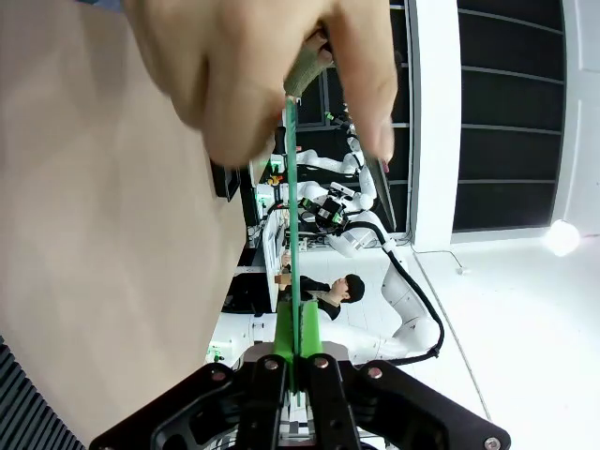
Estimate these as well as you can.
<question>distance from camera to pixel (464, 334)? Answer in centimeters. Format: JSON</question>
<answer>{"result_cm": 334}</answer>
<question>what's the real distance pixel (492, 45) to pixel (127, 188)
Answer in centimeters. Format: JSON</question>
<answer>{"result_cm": 509}</answer>
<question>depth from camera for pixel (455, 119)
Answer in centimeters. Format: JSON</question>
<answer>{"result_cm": 414}</answer>
